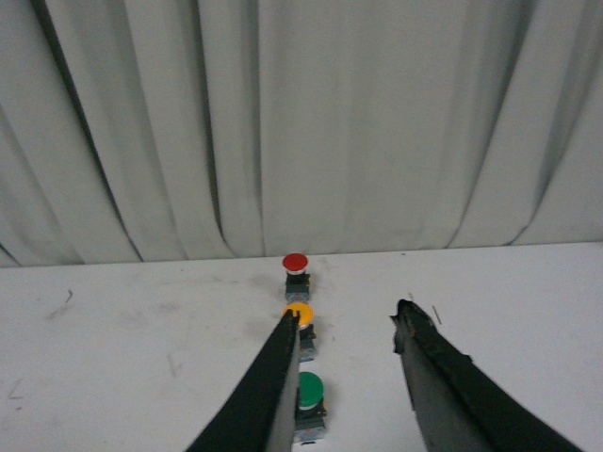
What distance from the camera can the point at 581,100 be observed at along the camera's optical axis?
1.711ft

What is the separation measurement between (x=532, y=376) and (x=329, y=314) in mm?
272

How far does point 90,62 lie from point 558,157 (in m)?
0.681

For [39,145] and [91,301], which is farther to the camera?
[91,301]

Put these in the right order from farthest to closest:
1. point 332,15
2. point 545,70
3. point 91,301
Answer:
point 91,301 → point 545,70 → point 332,15

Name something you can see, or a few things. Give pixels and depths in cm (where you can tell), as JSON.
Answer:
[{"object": "red button", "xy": [296, 274], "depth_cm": 55.5}, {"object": "yellow button", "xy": [301, 320]}]

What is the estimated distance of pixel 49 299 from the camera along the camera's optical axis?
623 mm

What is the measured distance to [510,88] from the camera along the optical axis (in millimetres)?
494

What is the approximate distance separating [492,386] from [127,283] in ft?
2.215

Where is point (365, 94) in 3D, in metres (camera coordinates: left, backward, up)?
(-0.085, -0.507, 0.185)

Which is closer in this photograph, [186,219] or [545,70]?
[545,70]

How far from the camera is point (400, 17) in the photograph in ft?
1.481

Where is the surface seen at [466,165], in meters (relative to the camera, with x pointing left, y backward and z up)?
(-0.254, -0.577, 0.101)

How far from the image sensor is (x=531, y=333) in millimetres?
517

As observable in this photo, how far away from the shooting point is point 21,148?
0.554m

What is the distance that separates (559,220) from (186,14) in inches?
26.08

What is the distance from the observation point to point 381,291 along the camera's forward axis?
1.972 feet

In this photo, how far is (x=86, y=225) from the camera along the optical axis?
0.638 m
